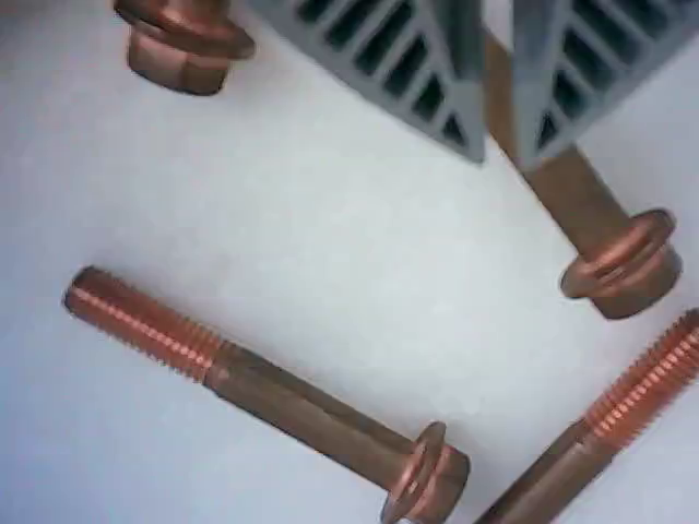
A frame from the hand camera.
- Estimate the distance between the camera and the spot at (200, 18).
A) 0.145 m B) 0.074 m C) 0.038 m
- A
- Which is further off, the spot at (606, 304) or the spot at (338, 444)?
A) the spot at (606, 304) B) the spot at (338, 444)
- B
- Which sits closer to the camera, the spot at (670, 266) or the spot at (511, 197), in this frame?
A) the spot at (670, 266) B) the spot at (511, 197)
- A
- Determine whether the spot at (116, 57) is located at a distance greater than 0.4 m from the camera.
A) Yes B) No
- B
